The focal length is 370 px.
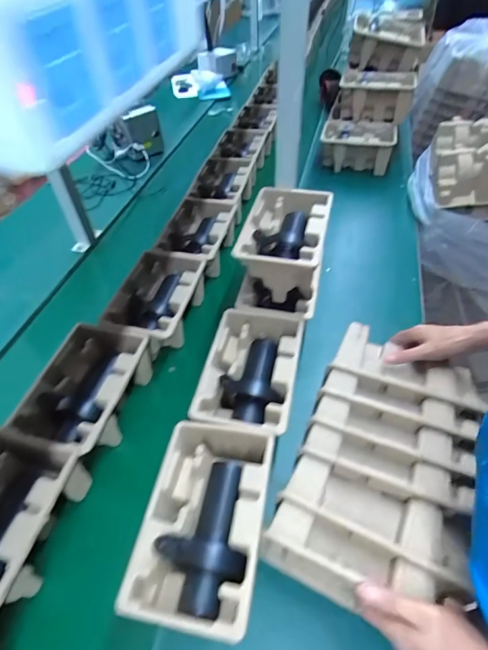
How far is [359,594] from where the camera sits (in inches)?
14.34

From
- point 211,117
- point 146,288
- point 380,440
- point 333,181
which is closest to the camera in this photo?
point 380,440

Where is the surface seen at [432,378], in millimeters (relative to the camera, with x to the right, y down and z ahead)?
(272, 78, 534)

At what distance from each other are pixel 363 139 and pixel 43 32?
1215mm

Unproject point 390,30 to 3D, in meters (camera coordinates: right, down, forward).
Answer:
(0.439, -0.885, 1.111)

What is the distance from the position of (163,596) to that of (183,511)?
0.302ft

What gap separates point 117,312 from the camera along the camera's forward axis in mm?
694

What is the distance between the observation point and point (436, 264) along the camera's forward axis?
1.024 m

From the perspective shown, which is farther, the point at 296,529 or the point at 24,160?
the point at 296,529

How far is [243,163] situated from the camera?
1102 millimetres

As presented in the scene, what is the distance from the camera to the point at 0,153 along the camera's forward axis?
0.418ft

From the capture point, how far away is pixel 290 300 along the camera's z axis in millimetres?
696

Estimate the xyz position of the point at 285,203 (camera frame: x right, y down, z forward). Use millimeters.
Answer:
(82, -237, 720)

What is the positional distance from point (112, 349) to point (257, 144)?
0.814 m

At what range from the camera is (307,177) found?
126.1 centimetres

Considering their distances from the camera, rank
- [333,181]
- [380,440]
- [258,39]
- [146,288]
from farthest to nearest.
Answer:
[258,39], [333,181], [146,288], [380,440]

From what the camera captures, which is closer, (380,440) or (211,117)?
(380,440)

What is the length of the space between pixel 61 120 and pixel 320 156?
1218 mm

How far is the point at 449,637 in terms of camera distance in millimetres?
319

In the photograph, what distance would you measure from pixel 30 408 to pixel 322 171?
111.5cm

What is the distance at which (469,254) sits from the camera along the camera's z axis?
984mm

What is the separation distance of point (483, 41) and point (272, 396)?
1.570 meters

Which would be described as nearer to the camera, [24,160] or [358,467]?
[24,160]
